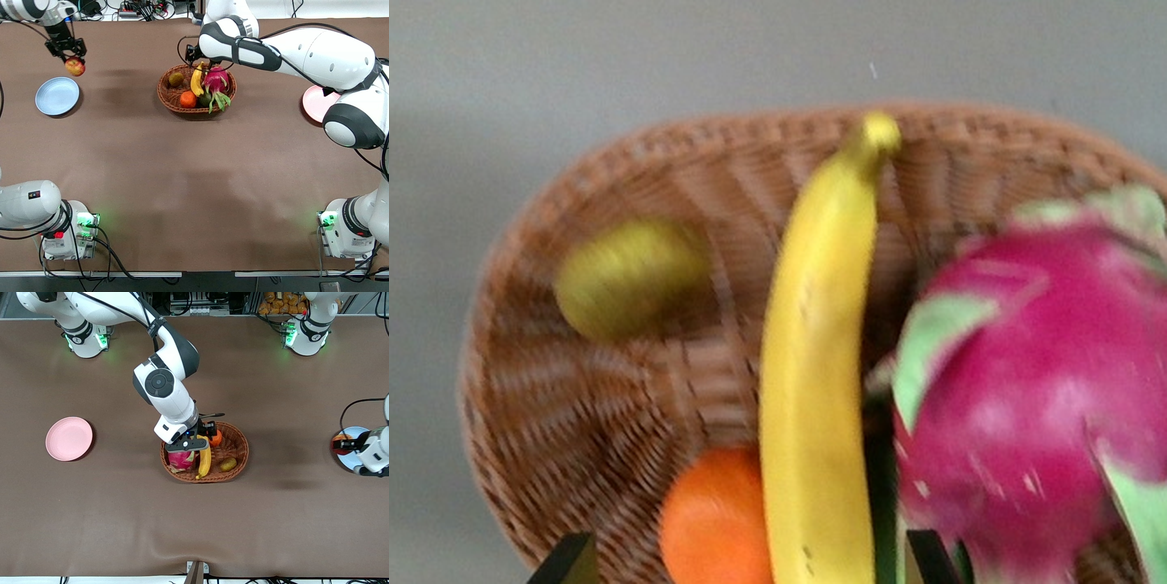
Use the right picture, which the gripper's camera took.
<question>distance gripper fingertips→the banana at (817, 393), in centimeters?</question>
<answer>10.7 centimeters</answer>
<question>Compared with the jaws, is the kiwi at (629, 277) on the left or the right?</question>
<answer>left</answer>
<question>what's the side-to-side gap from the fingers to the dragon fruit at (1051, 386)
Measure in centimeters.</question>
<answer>8.7 centimeters right</answer>
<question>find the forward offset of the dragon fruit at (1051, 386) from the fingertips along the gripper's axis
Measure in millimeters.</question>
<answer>41 millimeters</answer>
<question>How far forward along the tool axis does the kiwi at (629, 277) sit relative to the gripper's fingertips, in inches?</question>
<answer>5.3 inches</answer>
